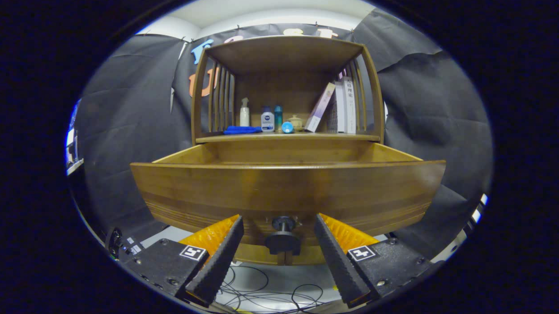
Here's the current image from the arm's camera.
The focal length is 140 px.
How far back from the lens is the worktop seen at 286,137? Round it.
Depth: 35 cm.
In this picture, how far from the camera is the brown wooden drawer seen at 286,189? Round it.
It's roughly 14 cm from the lens.
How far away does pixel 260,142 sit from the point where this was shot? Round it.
Looks like 42 cm.
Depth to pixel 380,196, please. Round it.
The depth is 14 cm.
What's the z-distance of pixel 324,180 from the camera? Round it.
About 14 cm from the camera.
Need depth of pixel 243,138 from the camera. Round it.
Depth: 36 cm.
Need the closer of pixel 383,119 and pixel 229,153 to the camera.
Pixel 383,119 is nearer.
